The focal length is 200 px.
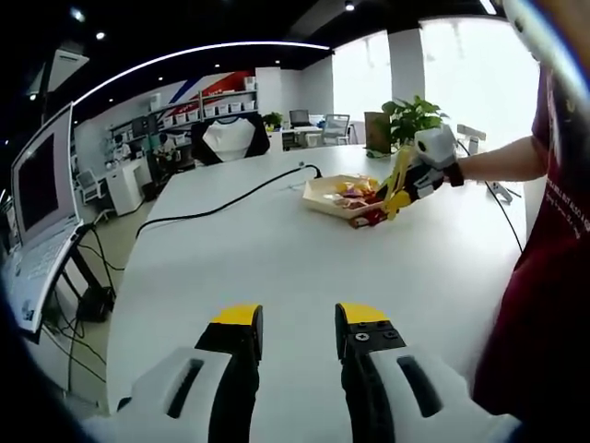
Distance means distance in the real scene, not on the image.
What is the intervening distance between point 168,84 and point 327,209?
5.50 m

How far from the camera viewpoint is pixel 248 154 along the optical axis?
3.457ft

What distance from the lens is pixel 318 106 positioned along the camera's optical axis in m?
4.08

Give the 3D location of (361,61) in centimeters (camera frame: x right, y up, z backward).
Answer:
(109.5, 282.7, -248.7)

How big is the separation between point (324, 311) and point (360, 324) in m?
0.14

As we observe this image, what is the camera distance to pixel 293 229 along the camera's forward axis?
369 millimetres

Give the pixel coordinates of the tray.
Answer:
[323, 196]

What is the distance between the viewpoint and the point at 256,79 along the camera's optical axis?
3786 millimetres

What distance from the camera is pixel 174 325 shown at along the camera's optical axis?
0.18 meters

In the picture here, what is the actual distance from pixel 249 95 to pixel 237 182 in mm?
4538

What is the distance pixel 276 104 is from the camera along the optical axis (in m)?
4.22

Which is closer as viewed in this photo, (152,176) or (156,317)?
(156,317)

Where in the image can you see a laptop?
[37,212]

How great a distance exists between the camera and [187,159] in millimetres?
3745

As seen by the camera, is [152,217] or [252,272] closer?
[252,272]

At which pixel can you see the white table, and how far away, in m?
(277, 268), 0.278 m

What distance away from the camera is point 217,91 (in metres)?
3.71

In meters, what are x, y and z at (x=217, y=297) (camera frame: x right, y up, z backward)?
(-0.112, -0.104, -0.227)

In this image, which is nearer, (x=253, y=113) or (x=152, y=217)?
(x=152, y=217)

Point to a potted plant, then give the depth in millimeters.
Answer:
(406, 120), 754 millimeters

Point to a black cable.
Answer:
[227,205]

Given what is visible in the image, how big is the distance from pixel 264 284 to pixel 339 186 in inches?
12.77
